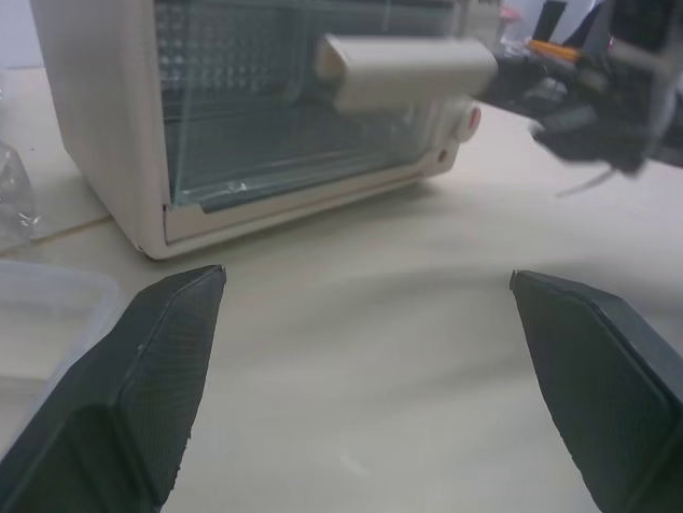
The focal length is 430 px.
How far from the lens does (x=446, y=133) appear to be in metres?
0.385

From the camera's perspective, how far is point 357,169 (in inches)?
13.44

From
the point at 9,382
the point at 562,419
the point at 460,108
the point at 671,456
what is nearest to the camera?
the point at 671,456

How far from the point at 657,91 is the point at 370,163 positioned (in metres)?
0.192

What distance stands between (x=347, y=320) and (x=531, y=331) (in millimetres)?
178

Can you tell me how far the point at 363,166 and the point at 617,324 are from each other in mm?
290

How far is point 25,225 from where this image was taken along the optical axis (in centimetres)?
28.1

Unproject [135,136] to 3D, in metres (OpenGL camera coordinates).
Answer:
(-0.107, 0.062, -0.218)

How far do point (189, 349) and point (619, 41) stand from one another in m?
0.285

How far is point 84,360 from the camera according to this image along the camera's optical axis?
6.1 cm

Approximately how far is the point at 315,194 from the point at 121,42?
16.1 centimetres

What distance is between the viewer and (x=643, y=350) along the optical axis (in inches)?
2.50

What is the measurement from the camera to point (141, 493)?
0.064 metres

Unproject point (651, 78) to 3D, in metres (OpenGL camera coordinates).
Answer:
(0.175, 0.101, -0.237)

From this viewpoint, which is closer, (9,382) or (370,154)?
(9,382)

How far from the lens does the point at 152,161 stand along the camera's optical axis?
0.751ft

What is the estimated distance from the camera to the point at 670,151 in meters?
0.261

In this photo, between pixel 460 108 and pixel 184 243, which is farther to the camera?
pixel 460 108

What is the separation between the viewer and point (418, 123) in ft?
1.184

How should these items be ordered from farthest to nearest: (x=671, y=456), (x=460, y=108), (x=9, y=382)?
(x=460, y=108), (x=9, y=382), (x=671, y=456)

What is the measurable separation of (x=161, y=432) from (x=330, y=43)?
228 millimetres

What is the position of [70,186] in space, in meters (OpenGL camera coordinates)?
(-0.208, 0.053, -0.322)

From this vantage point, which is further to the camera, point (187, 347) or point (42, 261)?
point (42, 261)
